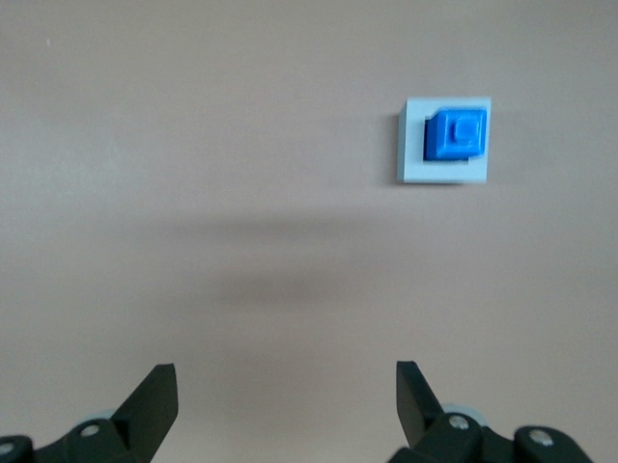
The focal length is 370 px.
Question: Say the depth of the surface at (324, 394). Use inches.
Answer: approx. 21.7 inches

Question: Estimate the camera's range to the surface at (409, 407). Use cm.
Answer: approx. 11.7 centimetres

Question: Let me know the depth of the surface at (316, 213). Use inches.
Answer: approx. 20.6 inches

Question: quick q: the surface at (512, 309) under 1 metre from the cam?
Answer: yes

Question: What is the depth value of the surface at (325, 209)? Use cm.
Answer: approx. 52.1 centimetres

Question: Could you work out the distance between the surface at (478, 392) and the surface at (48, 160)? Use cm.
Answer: approx. 71.8 centimetres

